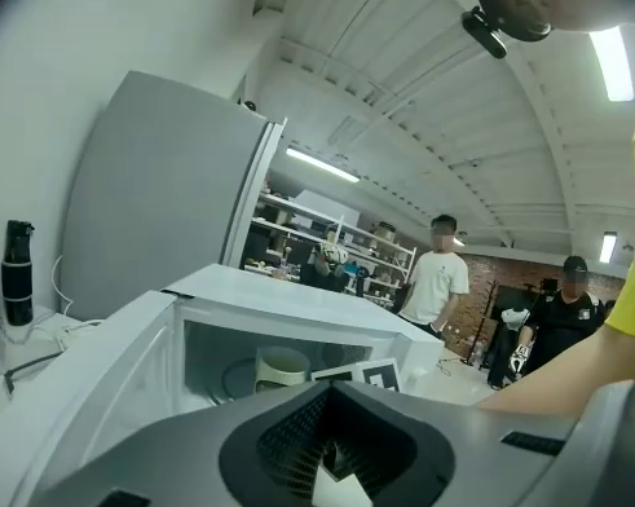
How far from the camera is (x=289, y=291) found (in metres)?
0.39

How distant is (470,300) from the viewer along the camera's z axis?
3627 mm

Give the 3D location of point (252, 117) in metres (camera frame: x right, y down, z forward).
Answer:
(-0.204, -0.428, 0.550)

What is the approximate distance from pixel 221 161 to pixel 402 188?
3592mm

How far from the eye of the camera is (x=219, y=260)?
21.90 inches

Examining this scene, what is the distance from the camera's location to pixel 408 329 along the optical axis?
1.096 feet

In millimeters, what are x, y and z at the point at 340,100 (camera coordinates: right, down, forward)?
(211, -1618, 1811)

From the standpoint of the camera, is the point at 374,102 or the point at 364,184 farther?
the point at 364,184

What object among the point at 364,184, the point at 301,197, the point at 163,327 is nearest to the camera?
the point at 163,327

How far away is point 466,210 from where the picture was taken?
122.09 inches

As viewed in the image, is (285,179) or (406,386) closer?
(406,386)

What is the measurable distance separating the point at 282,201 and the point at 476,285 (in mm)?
4473

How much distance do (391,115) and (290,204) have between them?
6.172 ft

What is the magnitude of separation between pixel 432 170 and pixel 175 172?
2782 millimetres

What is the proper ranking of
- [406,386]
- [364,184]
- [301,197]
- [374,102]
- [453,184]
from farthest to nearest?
[301,197] → [364,184] → [453,184] → [374,102] → [406,386]

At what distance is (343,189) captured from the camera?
3.91m

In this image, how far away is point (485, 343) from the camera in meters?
2.92

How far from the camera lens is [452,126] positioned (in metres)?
1.65

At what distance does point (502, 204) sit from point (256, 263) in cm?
399.0

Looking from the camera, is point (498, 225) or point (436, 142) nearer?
point (436, 142)

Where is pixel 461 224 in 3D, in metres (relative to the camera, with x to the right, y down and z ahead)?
(3.189, -0.745, 3.754)

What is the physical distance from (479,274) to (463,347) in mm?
1737

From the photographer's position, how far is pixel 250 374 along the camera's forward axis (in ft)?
1.24
